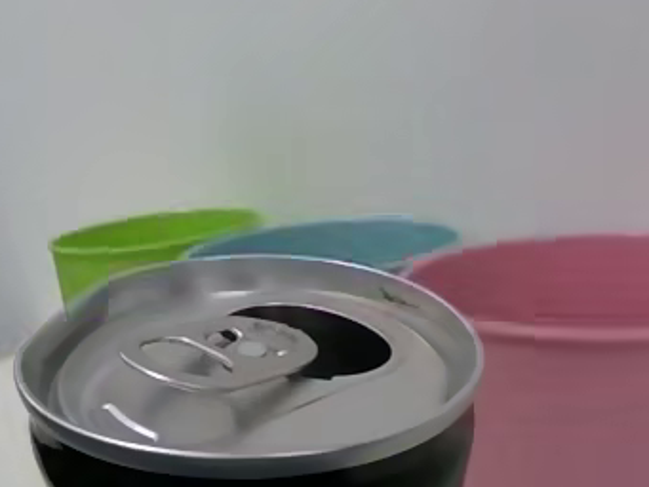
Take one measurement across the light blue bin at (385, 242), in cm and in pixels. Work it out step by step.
Physical size ≈ 15.7 cm
Edges: (206, 243), (459, 243)
Size in the image = 459 - 206 = 253 px
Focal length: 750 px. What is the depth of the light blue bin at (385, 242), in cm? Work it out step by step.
Depth = focal length · physical size / size in the image = 750 · 15.7 / 253 = 46.5 cm
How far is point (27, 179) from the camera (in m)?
0.908
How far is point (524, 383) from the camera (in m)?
0.258
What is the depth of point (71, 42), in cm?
75.2
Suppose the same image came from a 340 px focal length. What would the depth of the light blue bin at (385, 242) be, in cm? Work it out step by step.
Depth = focal length · physical size / size in the image = 340 · 15.7 / 253 = 21.1 cm
